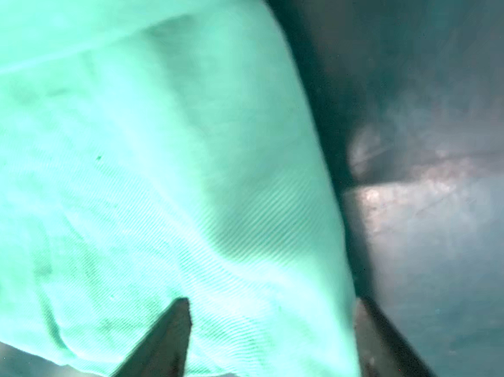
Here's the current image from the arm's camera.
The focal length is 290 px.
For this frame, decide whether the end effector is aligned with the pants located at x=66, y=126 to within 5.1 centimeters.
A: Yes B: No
B
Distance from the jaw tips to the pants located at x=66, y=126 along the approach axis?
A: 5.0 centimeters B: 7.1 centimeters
A
